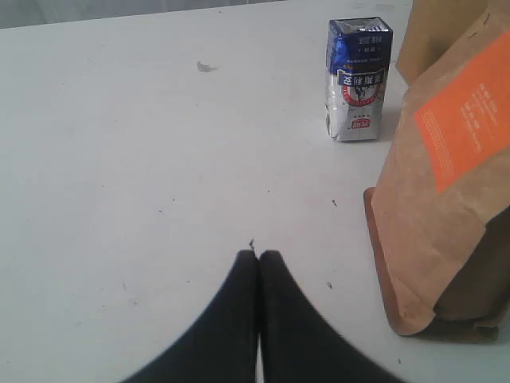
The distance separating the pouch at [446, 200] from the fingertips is 0.106 meters.
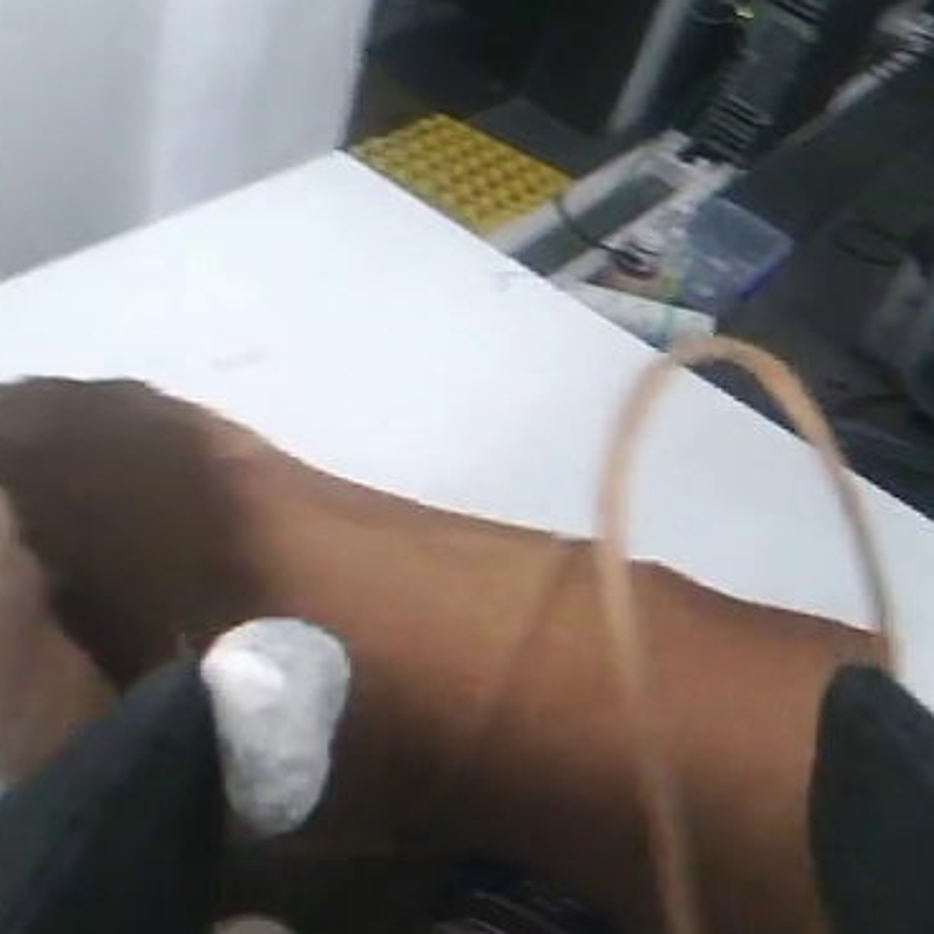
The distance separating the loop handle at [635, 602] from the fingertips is 0.130 meters.
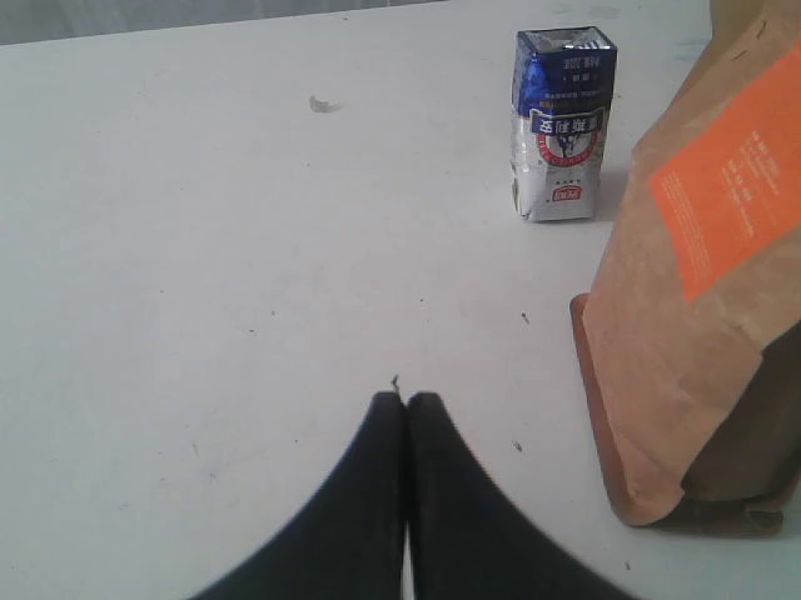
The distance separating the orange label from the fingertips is 0.131 meters.
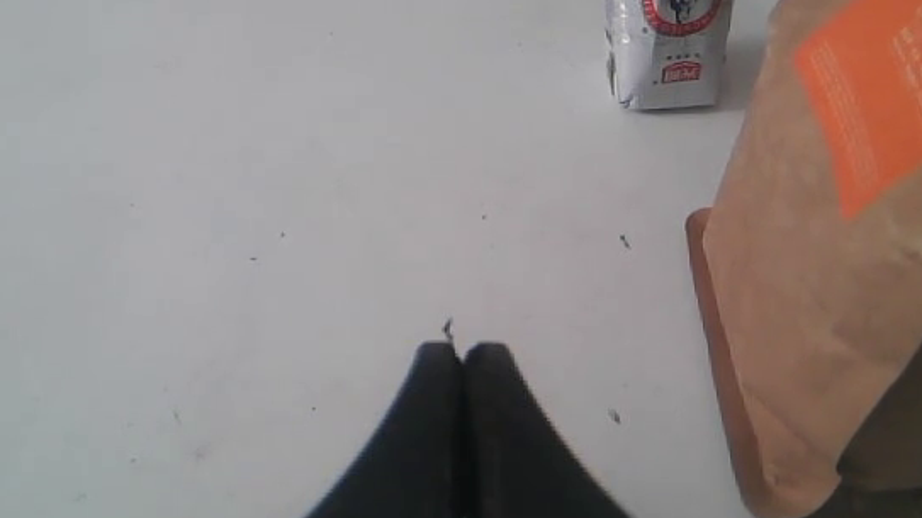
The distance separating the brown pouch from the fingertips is 0.106 meters.
